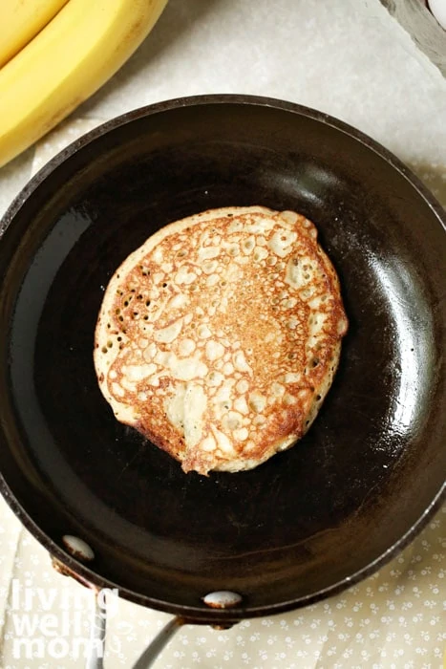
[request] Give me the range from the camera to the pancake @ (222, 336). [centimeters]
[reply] 49.6 cm.
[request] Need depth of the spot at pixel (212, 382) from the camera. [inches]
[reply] 19.5 in.
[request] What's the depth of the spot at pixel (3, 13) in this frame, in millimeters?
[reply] 501 mm.
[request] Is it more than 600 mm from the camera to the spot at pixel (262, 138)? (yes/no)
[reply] No.
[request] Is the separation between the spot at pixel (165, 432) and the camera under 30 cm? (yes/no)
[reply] No.
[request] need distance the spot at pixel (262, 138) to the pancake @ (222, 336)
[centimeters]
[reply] 8.9 cm.
